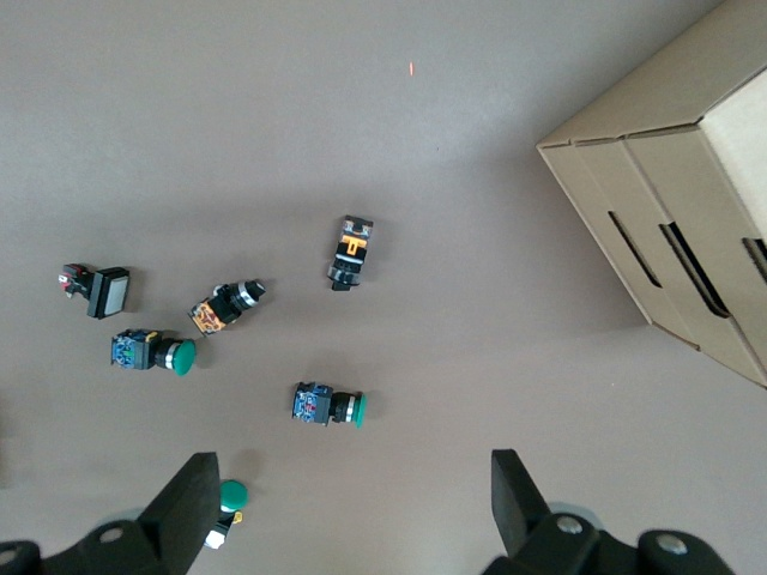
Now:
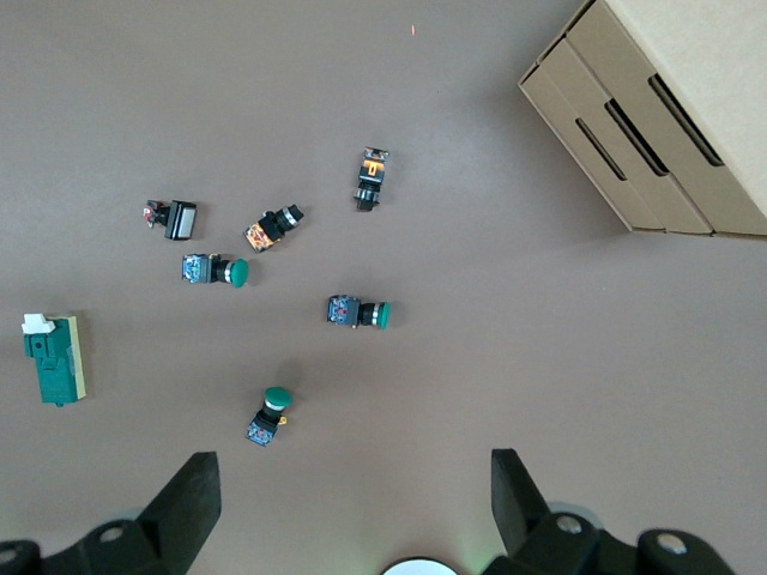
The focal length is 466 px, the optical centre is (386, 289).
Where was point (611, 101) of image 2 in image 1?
[671, 224]
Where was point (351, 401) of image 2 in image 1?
[318, 496]
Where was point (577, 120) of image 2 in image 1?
[610, 212]
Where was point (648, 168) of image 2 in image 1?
[702, 300]
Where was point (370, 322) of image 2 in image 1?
[344, 420]
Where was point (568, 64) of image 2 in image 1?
[618, 165]
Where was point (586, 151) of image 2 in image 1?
[613, 241]
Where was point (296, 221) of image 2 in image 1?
[255, 300]
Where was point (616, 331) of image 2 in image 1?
[621, 428]
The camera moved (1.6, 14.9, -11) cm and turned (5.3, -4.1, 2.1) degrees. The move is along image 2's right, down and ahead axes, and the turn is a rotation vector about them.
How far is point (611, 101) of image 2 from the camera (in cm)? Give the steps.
Same point in image 1: (671, 224)
Lens distortion: small
Without the rotation = (671, 224) rotated by (-5.3, 4.1, -2.1) degrees = (714, 254)
Disparity in y = 254 - 101 = 153 px
Pixels from centre = 254 - 289 = -35 px
Depth = (focal length × move down - pixels from centre × move ahead) / disparity = (466 × 14.9 - (-35) × (-11)) / 153 = (6943.4 - 385) / 153 = 6558.4 / 153 = 42.9 cm
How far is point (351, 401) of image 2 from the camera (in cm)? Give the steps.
Same point in image 1: (318, 496)
Lens distortion: small
Without the rotation = (318, 496) rotated by (-5.3, 4.1, -2.1) degrees = (358, 550)
Disparity in y = 550 - 401 = 149 px
Pixels from centre = 550 - 289 = 261 px
Depth = (focal length × move down - pixels from centre × move ahead) / disparity = (466 × 14.9 - 261 × (-11)) / 149 = (6943.4 - (-2871)) / 149 = 9814.4 / 149 = 65.9 cm
